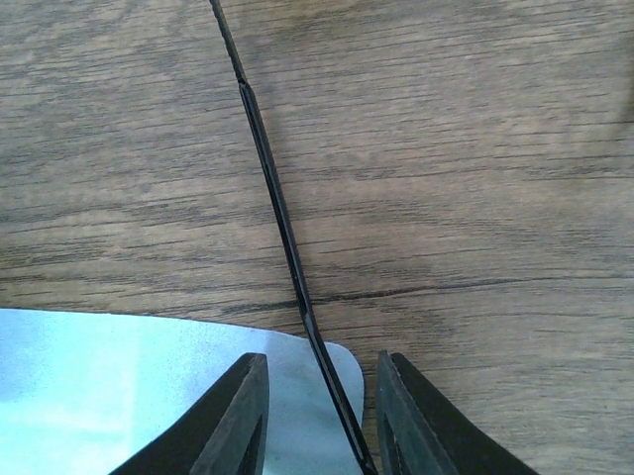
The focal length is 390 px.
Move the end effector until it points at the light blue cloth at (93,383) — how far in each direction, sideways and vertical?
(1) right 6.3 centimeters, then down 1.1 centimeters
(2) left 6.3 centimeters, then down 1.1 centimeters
(2) left 6.3 centimeters, then down 1.1 centimeters
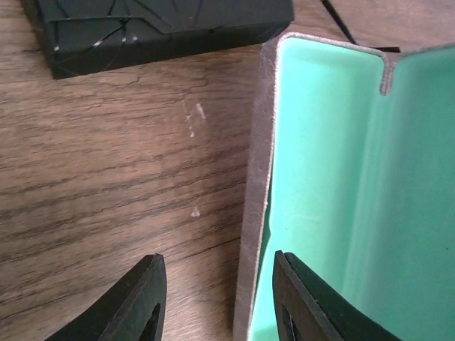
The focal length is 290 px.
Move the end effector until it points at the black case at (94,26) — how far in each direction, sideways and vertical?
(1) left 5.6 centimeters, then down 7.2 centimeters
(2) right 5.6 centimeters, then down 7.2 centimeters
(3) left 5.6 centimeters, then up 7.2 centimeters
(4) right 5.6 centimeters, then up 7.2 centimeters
(3) left 5.6 centimeters, then up 7.2 centimeters
